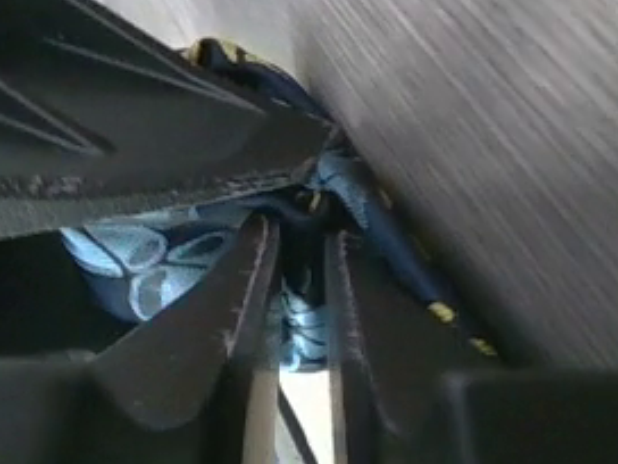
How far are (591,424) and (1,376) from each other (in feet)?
0.082

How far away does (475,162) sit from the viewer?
4.13 inches

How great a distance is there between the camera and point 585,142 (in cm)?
8.1

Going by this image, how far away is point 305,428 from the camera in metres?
0.308

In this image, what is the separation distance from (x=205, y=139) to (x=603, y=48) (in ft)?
0.262

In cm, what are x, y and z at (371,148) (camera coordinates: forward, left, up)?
(13.9, -1.0, 1.3)

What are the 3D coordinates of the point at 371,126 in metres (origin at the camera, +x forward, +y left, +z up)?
(0.135, -0.010, 0.016)

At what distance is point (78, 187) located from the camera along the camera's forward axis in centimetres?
13.4

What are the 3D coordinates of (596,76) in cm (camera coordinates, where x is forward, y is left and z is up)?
(7.5, -2.5, 1.3)

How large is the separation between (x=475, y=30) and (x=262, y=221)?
2.22 inches

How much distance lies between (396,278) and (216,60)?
0.059 metres

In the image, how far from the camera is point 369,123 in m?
0.136

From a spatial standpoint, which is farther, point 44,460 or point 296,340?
point 296,340

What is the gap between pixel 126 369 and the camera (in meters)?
0.083

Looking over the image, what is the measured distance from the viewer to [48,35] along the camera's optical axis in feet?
0.535

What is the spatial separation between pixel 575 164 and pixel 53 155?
86 mm

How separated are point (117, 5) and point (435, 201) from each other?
31.4 centimetres

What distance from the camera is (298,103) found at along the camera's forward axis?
0.153 m

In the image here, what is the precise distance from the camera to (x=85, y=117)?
0.480ft
